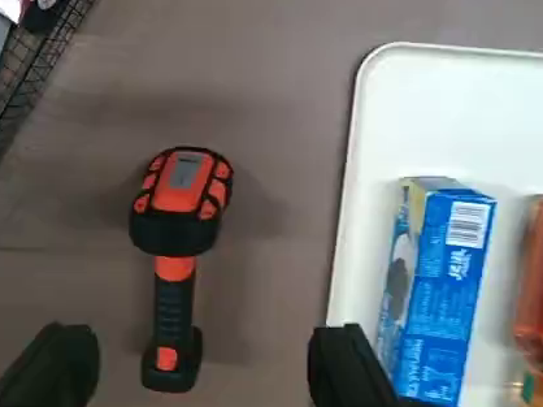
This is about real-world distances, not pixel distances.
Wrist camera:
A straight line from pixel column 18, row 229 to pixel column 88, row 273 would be 78 mm long.
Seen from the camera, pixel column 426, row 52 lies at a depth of 410 mm.
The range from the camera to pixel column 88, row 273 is 464 mm.
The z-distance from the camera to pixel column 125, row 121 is 430 mm.
